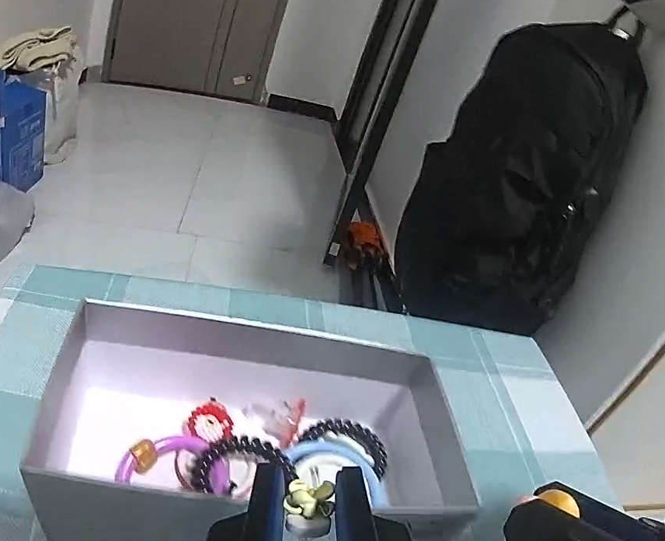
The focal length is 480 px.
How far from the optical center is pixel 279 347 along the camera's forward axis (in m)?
0.233

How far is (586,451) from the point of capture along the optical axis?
31.1 cm

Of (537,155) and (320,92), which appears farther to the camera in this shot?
(320,92)

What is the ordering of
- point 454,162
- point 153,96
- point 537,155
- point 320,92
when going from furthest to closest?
point 320,92, point 153,96, point 454,162, point 537,155

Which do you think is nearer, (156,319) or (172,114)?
(156,319)

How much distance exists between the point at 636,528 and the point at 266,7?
2433mm

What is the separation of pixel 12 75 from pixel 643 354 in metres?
1.473

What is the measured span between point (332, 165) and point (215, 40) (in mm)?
964

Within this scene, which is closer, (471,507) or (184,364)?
(471,507)

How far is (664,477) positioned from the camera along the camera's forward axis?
61.7 cm

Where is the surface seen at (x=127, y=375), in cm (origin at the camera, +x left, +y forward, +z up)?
(10.6, 22.6, -5.1)

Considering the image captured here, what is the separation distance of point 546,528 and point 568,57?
493 millimetres

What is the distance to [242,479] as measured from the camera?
0.695 feet

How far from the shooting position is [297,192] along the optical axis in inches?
61.85

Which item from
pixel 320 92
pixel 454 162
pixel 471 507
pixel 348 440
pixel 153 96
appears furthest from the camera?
pixel 320 92

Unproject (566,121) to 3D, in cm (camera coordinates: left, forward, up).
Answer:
(-23.8, 43.6, 16.3)

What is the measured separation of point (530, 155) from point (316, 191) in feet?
3.915

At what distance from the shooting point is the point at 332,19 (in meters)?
2.143

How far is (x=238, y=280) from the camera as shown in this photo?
42.35 inches

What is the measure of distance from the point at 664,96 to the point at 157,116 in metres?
1.856

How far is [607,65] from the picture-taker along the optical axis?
1.412 feet

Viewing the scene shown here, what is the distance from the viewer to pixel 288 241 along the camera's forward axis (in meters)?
1.286

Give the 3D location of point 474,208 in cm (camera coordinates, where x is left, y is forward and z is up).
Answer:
(-16.2, 53.5, 7.5)
